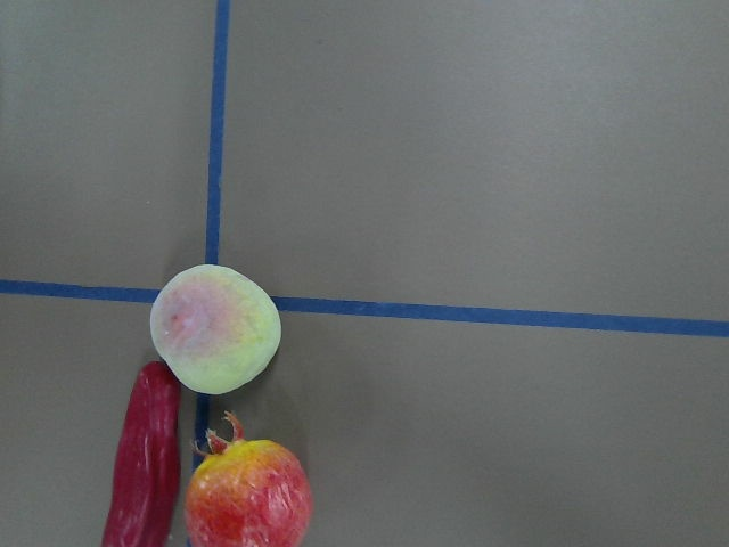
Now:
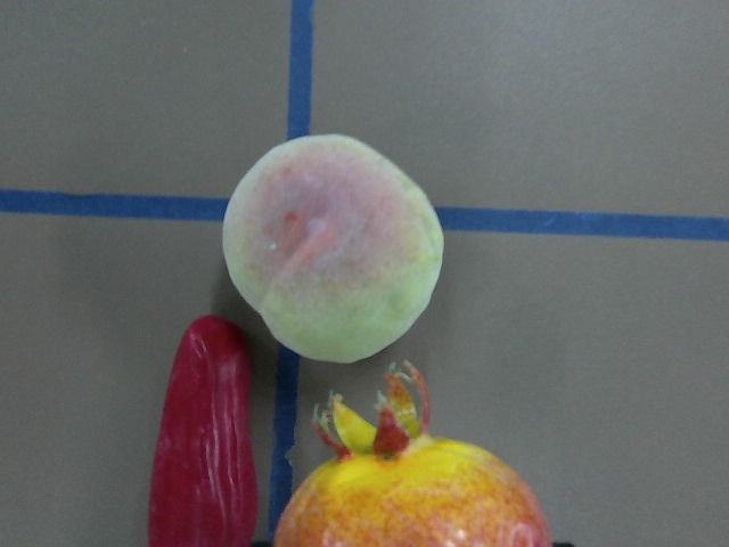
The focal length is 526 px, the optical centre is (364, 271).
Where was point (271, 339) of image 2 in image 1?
hidden
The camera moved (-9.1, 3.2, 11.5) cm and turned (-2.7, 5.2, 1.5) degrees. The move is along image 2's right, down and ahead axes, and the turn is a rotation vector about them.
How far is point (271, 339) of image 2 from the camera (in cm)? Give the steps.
Same point in image 1: hidden, so can't triangulate
Depth ≈ 22.8 cm
